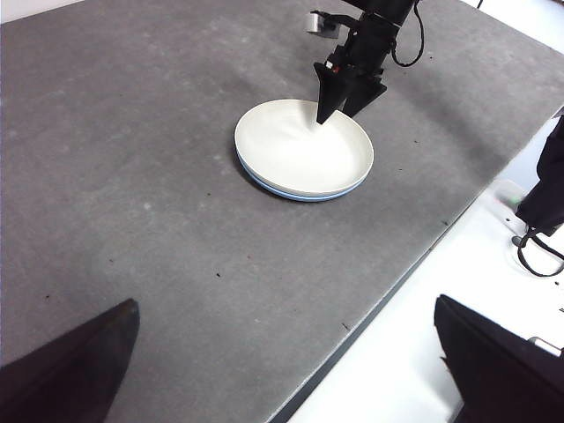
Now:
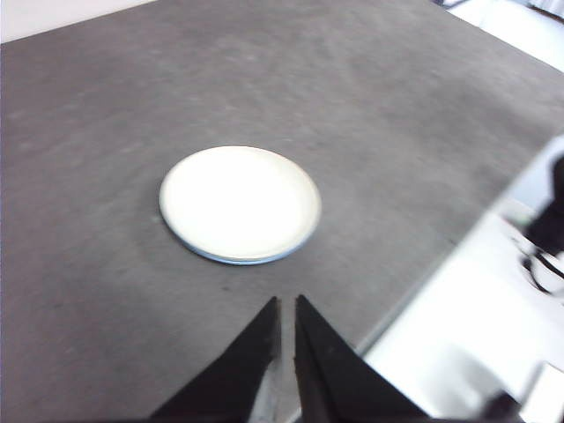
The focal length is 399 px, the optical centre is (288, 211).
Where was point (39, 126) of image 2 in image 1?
[29, 112]
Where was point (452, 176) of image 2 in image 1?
[446, 158]
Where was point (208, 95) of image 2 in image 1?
[200, 79]
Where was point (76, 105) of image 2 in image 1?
[66, 90]
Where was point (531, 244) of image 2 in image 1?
[525, 224]
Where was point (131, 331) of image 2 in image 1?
hidden
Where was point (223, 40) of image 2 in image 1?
[215, 22]
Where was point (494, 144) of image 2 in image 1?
[489, 126]
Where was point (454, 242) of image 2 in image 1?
[446, 223]
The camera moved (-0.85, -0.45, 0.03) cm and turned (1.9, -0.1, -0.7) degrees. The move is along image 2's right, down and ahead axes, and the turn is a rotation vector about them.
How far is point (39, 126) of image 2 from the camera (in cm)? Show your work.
In image 1: (29, 112)
Lens distortion: small
Corrected for the turn = (29, 112) rotated by (-1.9, 0.1, 0.7) degrees = (33, 123)
Parallax in x = 33 - 39 = -6 px, too small to triangulate
Depth by eye ≈ 59.8 cm
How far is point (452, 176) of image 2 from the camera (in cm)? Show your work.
In image 1: (446, 158)
Lens distortion: small
Corrected for the turn = (446, 158) rotated by (-1.9, 0.1, 0.7) degrees = (447, 173)
Parallax in x = 447 - 452 = -5 px, too small to triangulate
Depth by eye ≈ 64.9 cm
